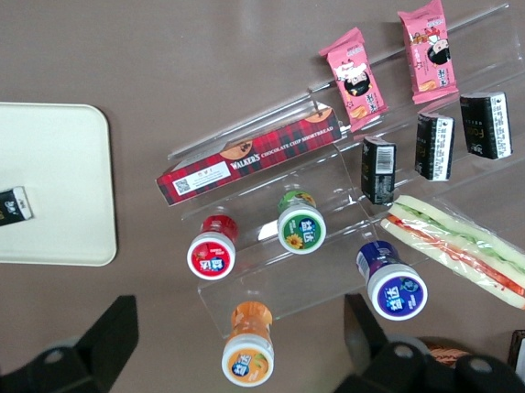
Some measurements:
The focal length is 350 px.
Would the small black packet at <378, 153> remain out ahead of the end effector after it moves 0.48 m forward? Return a boolean. False
Work out how much the end effector should move sideways and vertically to point at the small black packet at <378, 153>. Right: 0.137 m; up: 0.047 m
Measure how far the sandwich is from the gripper's fingertips. 0.285 m
